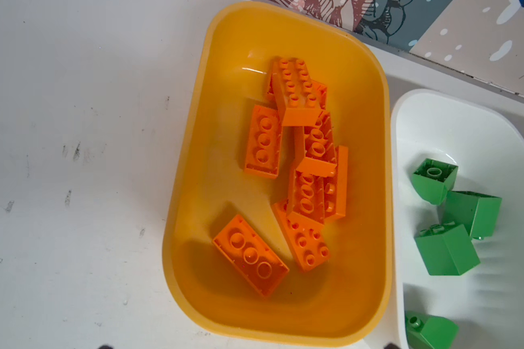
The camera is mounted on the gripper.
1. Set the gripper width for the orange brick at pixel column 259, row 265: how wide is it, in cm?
about 3.2 cm
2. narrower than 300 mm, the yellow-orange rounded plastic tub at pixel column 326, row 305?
yes
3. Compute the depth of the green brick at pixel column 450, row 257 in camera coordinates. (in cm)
about 25.5 cm
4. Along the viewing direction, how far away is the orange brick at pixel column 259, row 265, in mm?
about 227 mm
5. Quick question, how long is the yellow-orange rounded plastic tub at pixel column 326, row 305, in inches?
about 9.6 in
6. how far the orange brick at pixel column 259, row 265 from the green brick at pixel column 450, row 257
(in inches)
about 7.2 in
